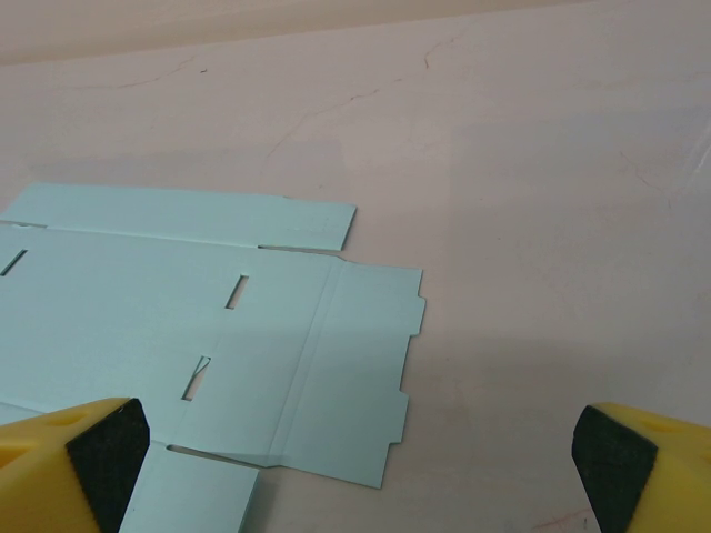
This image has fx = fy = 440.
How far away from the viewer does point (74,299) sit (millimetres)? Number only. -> 225
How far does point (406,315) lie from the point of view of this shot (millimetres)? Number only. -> 190
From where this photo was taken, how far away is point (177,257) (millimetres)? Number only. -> 234
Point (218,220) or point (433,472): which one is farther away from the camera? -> point (218,220)
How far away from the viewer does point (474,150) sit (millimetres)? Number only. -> 254
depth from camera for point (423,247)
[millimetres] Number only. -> 214
